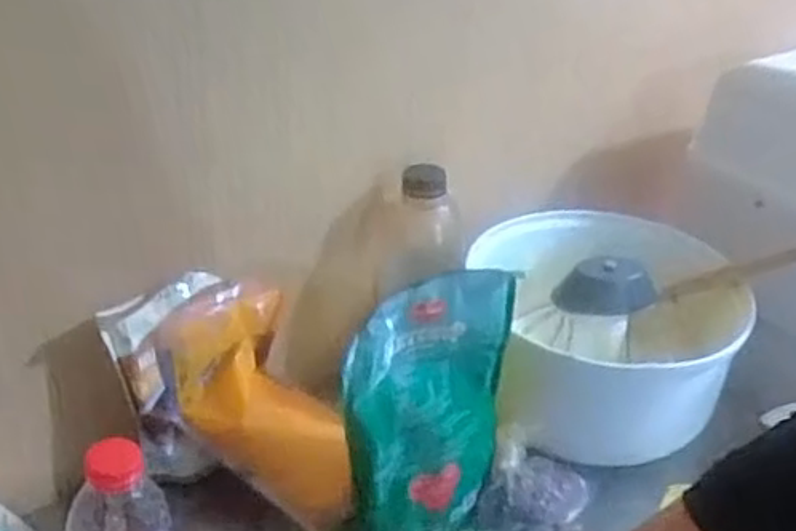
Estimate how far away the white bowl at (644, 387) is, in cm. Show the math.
Edge pixels: (473, 242), (704, 429)
Actual span ≈ 29.0 cm
Span in the image = √((704 − 473)² + (429 − 242)²) = 297 px
Focal length ≈ 960 px
Distance from the camera = focal length × actual span / span in the image = 960 × 29.0 / 297 = 93.7 cm
